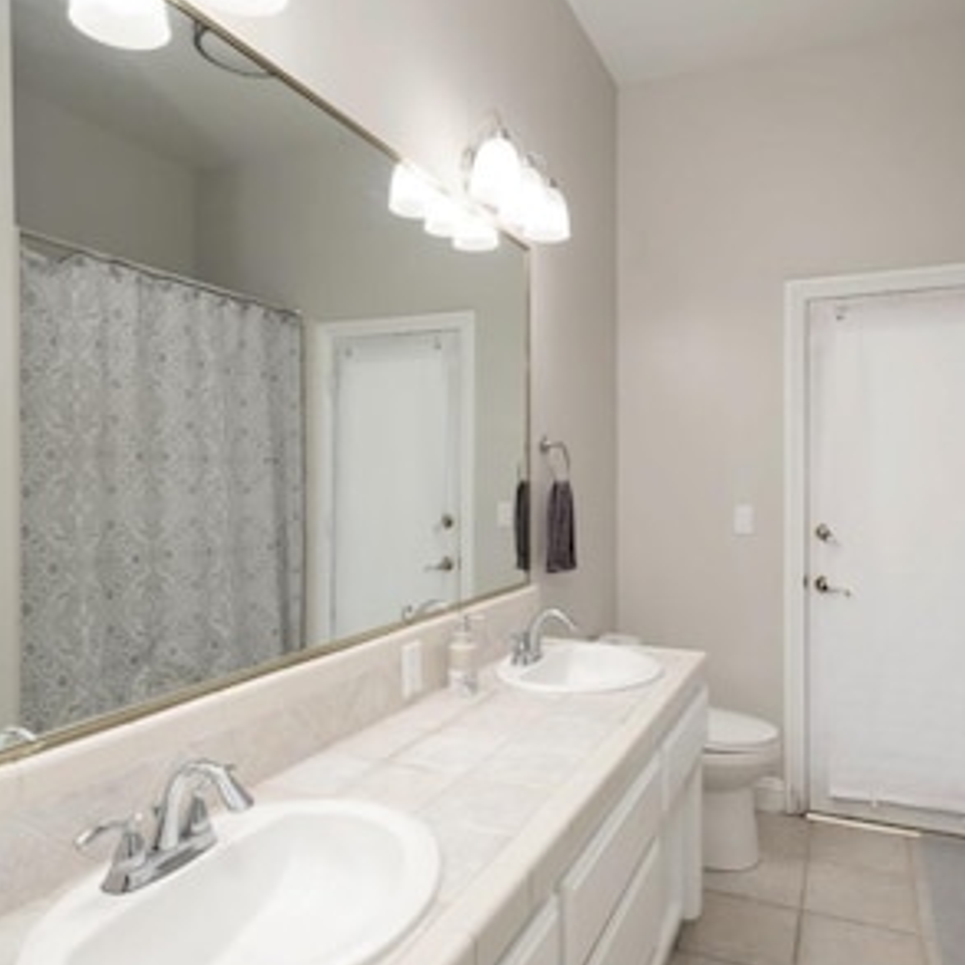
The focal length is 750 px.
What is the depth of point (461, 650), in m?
1.59
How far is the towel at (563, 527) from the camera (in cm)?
227.5
